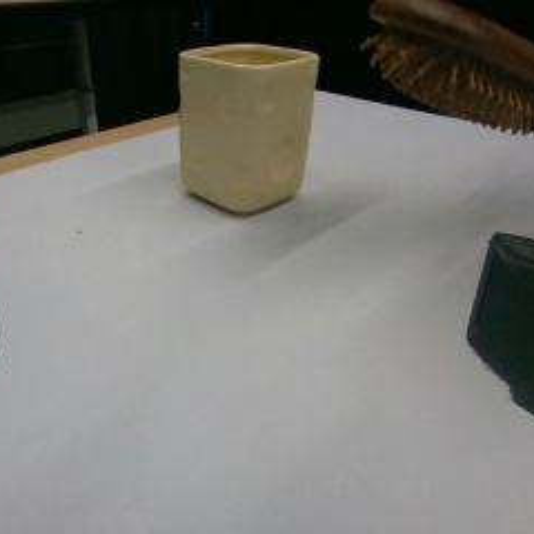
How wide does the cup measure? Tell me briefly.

102 millimetres wide.

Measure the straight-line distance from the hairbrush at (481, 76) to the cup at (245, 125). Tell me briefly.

~143 millimetres

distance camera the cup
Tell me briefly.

That's 331 millimetres.

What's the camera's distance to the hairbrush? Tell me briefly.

Looks like 237 millimetres.

